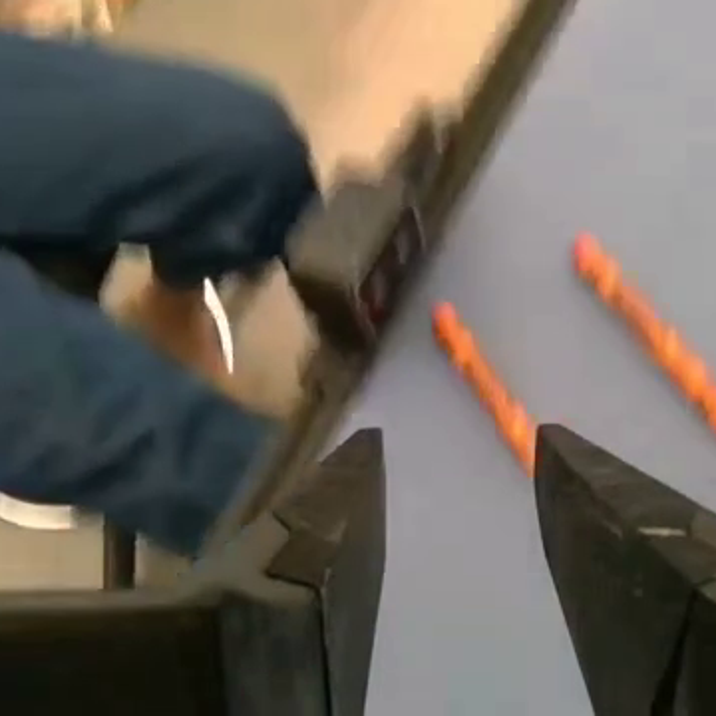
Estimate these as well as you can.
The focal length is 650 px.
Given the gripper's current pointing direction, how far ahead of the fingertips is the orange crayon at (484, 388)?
Around 12 centimetres
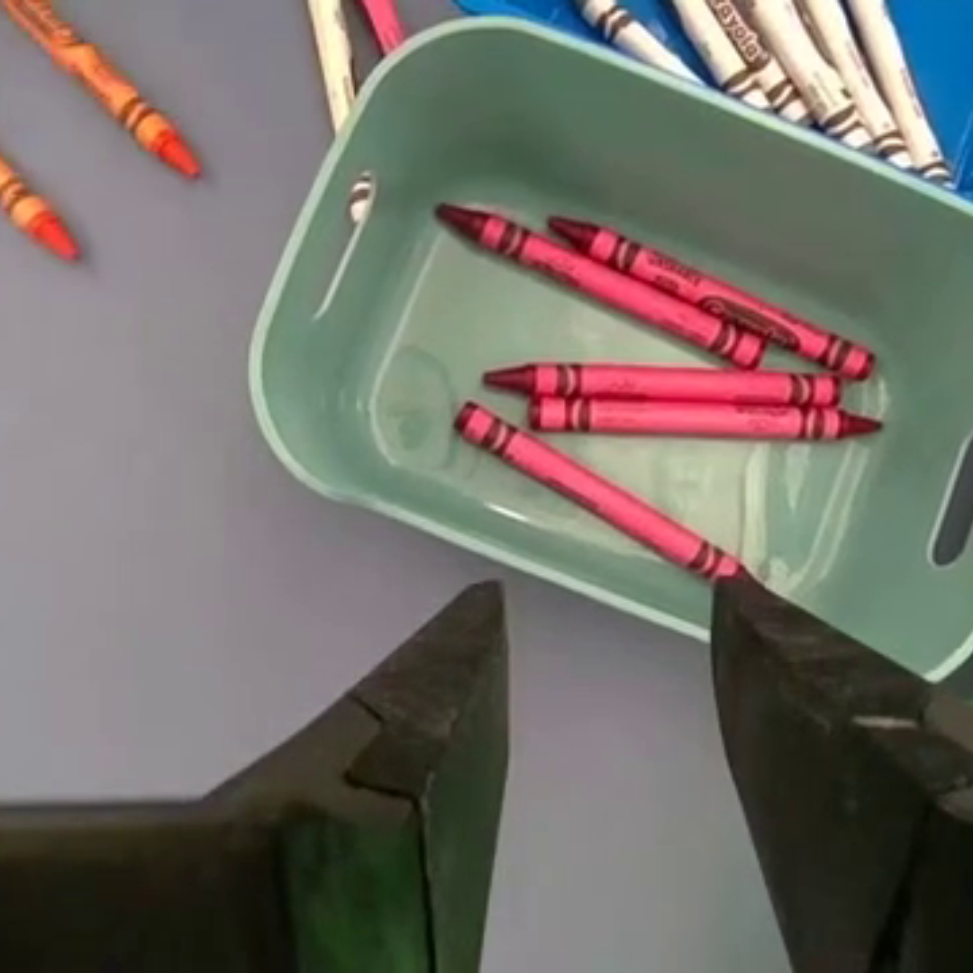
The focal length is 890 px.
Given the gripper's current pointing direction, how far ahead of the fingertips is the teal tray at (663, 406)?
Around 12 centimetres
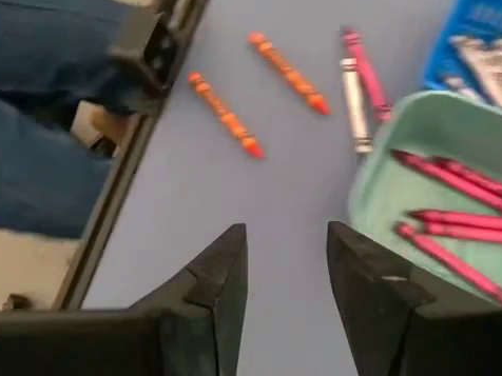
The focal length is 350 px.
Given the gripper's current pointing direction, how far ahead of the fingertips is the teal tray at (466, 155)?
Around 13 centimetres
